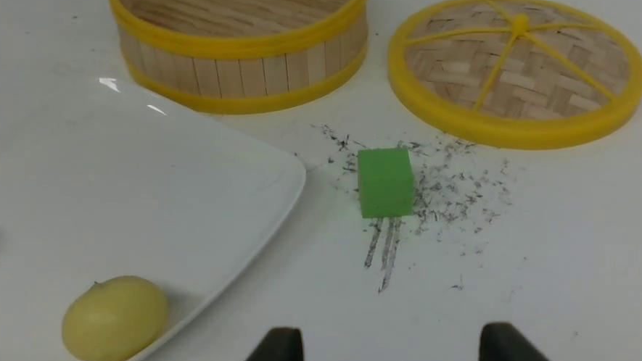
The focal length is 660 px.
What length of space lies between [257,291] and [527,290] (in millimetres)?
168

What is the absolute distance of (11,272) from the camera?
422 millimetres

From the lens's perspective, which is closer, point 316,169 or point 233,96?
point 316,169

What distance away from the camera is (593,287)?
1.314 feet

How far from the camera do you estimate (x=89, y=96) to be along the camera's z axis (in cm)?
55.7

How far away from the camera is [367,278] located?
16.23 inches

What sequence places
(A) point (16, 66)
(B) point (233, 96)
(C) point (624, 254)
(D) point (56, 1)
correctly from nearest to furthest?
(C) point (624, 254)
(B) point (233, 96)
(A) point (16, 66)
(D) point (56, 1)

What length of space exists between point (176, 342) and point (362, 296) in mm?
112

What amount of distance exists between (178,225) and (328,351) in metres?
0.141

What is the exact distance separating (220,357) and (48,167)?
0.216 m

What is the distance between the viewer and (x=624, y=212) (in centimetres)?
45.0

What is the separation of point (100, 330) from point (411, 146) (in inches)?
10.56

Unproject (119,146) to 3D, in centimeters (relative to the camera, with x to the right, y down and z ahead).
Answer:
(-15.2, -2.5, 51.1)

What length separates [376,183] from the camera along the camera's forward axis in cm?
43.6

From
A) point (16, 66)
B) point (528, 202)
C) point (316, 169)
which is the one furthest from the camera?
point (16, 66)

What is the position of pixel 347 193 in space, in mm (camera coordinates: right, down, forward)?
(19, 10, 472)

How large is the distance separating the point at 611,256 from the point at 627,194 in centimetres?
6.6

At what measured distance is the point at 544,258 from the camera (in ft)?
1.377

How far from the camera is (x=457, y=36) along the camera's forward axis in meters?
0.571

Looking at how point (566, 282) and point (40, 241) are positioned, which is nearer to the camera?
point (566, 282)

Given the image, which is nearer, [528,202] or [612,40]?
[528,202]

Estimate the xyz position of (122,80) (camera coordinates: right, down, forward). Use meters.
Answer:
(-0.158, -0.080, 0.543)

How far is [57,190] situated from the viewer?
1.563 feet
